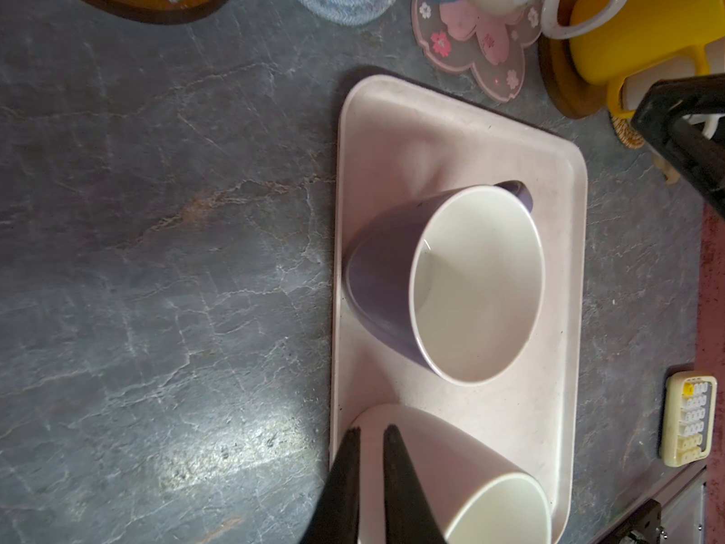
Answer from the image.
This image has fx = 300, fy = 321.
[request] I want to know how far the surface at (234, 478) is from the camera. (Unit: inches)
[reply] Approximately 7.1 inches
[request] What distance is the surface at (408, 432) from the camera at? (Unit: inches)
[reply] Approximately 6.6 inches
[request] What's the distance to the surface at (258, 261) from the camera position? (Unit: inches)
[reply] Approximately 7.1 inches
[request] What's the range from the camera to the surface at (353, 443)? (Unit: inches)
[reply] Approximately 3.4 inches
